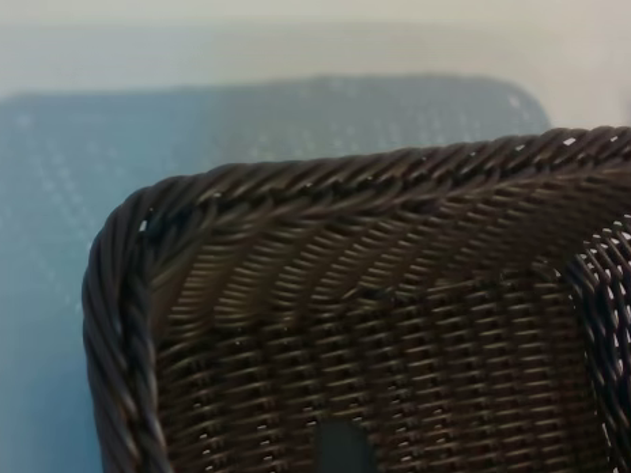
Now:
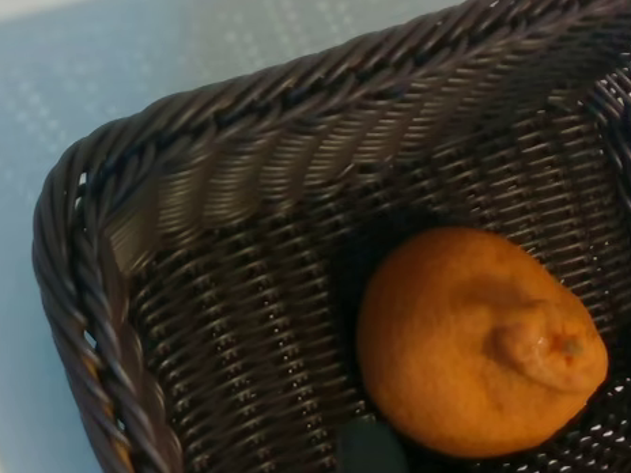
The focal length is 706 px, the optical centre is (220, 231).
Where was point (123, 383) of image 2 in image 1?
[156, 438]
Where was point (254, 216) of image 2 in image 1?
[259, 323]
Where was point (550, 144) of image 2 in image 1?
[530, 306]
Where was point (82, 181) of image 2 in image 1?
[142, 227]
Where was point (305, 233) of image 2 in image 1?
[304, 348]
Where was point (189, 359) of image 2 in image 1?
[175, 459]
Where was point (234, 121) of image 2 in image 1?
[289, 200]
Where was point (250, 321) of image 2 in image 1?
[242, 427]
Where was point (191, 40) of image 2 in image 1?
[217, 148]
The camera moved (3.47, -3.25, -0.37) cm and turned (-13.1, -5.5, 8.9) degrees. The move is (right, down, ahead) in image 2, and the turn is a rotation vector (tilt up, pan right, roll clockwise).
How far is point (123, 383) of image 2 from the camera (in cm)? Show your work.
In image 1: (156, 438)
Lens distortion: small
Corrected for the turn = (156, 438) rotated by (13.1, 5.5, -8.9) degrees = (244, 273)
Disparity in x = 244 - 123 = 121 px
Pixels from centre = 244 - 220 = 24 px
Depth = (focal length * move right - pixels from centre * move ahead) / disparity = (706 * 3.47 - 24 * (-0.37)) / 121 = (2449.82 - (-8.88)) / 121 = 2458.7 / 121 = 20.3 cm
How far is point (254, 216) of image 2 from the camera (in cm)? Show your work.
In image 1: (259, 323)
Lens distortion: small
Corrected for the turn = (259, 323) rotated by (13.1, 5.5, -8.9) degrees = (329, 149)
Disparity in x = 329 - 254 = 75 px
Pixels from centre = 329 - 220 = 109 px
Depth = (focal length * move right - pixels from centre * move ahead) / disparity = (706 * 3.47 - 109 * (-0.37)) / 75 = (2449.82 - (-40.33)) / 75 = 2490.15 / 75 = 33.2 cm
